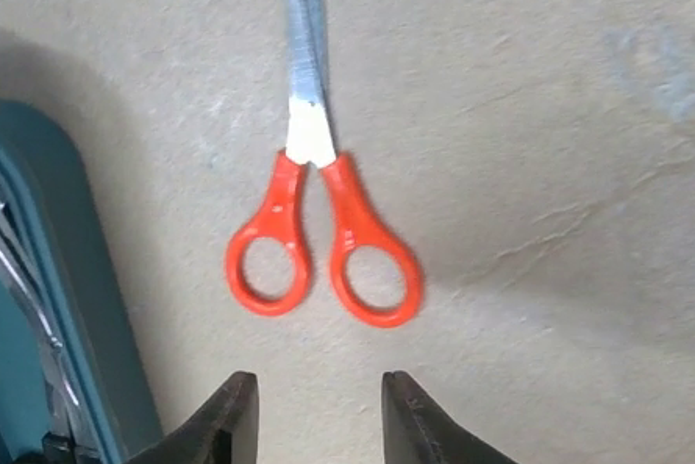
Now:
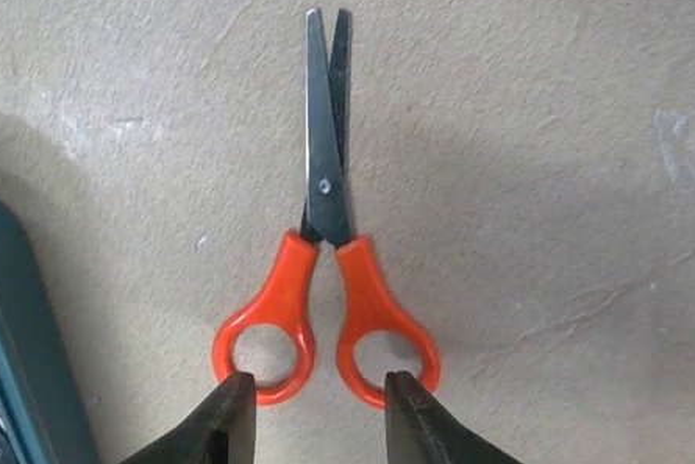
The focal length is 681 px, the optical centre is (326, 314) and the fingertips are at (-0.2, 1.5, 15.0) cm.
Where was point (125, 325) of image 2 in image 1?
[157, 238]
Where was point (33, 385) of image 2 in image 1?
[80, 297]
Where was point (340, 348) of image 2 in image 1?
[333, 266]
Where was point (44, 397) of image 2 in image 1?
[91, 308]
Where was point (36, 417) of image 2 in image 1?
[82, 329]
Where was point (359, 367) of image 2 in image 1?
[352, 284]
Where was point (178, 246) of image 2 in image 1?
[196, 164]
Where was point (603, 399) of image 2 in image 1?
[584, 327]
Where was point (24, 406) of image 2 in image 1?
[72, 319]
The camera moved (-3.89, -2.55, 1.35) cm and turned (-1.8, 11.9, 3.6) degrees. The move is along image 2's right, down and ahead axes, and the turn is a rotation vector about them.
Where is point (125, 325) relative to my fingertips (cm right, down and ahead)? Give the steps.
Same point in image 1: (157, 238)
Lens distortion: small
Corrected for the turn = (157, 238) rotated by (1.8, -11.9, -3.6) degrees = (-10, 226)
Shift in x = -10 − 125 = -135 px
Pixels from centre = -10 − 326 = -336 px
Depth = (focal length × move right − pixels from centre × move ahead) ÷ shift = (681 × (-3.89) − (-336) × 1.35) ÷ (-135) = (-2649.09 − (-453.6)) ÷ (-135) = -2195.49 ÷ (-135) = 16.3 cm
Right of the camera = (x − centre x) × depth ÷ focal length = (125 − 326) × 16.3 ÷ 681 = -4.8 cm
Down from the camera = (y − centre y) × depth ÷ focal length = (325 − 314) × 16.3 ÷ 681 = 0.3 cm
From the fingertips = (right, down, depth) − fingertips = (-4.8, 0.3, 16.3) − (-0.2, 1.5, 15.0) = (-4.6, -1.2, 1.3) cm
Between the fingers? no
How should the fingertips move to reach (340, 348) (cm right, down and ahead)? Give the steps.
Same point in image 1: (333, 266)
Lens distortion: small
Corrected for the turn = (333, 266) rotated by (1.8, -11.9, -3.6) degrees = (186, 247)
Shift in x = 186 − 340 = -154 px
Pixels from centre = 186 − 326 = -140 px
Depth = (focal length × move right − pixels from centre × move ahead) ÷ shift = (681 × (-3.89) − (-140) × 1.35) ÷ (-154) = (-2649.09 − (-189)) ÷ (-154) = -2460.09 ÷ (-154) = 16.0 cm
Right of the camera = (x − centre x) × depth ÷ focal length = (340 − 326) × 16.0 ÷ 681 = 0.3 cm
Down from the camera = (y − centre y) × depth ÷ focal length = (348 − 314) × 16.0 ÷ 681 = 0.8 cm
From the fingertips = (right, down, depth) − fingertips = (0.3, 0.8, 16.0) − (-0.2, 1.5, 15.0) = (0.5, -0.7, 1.0) cm
Between the fingers? maybe
